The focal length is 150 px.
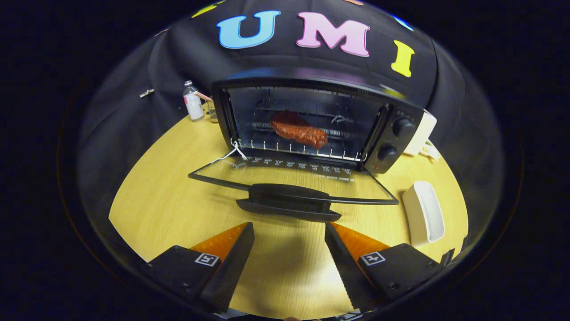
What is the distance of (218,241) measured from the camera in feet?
0.319

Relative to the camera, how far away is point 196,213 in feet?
0.712

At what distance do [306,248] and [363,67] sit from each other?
2.784ft

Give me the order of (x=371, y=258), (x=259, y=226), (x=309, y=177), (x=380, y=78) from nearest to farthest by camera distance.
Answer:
(x=371, y=258) < (x=259, y=226) < (x=309, y=177) < (x=380, y=78)

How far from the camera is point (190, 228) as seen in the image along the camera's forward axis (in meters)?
0.196

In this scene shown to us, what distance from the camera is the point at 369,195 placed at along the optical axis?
242 mm

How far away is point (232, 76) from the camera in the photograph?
6.81 inches

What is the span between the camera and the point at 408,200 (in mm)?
206

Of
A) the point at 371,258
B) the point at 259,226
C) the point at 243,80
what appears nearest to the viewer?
the point at 371,258

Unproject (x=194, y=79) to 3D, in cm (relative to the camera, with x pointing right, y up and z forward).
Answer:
(-54.6, 57.1, 54.9)

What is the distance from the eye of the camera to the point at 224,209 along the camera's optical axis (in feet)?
0.738

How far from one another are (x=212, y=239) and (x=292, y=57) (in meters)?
0.791

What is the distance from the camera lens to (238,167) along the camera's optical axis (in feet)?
0.964

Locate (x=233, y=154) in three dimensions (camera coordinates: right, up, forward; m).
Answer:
(-0.123, 0.029, 0.302)

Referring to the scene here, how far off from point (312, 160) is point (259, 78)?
19.9 centimetres

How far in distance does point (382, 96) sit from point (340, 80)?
6.4cm

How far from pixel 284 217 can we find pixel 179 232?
0.207 meters

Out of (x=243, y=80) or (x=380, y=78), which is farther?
(x=380, y=78)

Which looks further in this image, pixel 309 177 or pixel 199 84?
pixel 199 84

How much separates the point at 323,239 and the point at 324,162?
6.52 inches

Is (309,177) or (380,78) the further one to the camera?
(380,78)

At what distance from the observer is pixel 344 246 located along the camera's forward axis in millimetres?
94

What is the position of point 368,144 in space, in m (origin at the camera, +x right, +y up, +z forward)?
(0.135, 0.043, 0.222)
